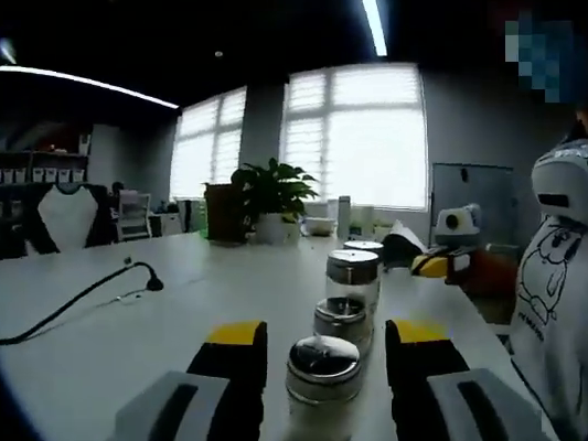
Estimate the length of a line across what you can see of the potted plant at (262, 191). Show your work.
True size ≈ 36.3 cm
Edge pixels: (234, 171), (298, 218)
Size in the image = √((298 - 234)² + (218 - 171)²) = 79 px
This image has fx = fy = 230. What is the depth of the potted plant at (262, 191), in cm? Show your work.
Distance = focal length × true size / size in the image = 230 × 36.3 / 79 = 105.7 cm
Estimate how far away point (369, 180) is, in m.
2.498
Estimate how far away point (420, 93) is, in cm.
223.4
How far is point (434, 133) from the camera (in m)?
2.195
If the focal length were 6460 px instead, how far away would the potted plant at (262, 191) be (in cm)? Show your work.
Distance = focal length × true size / size in the image = 6460 × 36.3 / 79 = 2968.3 cm
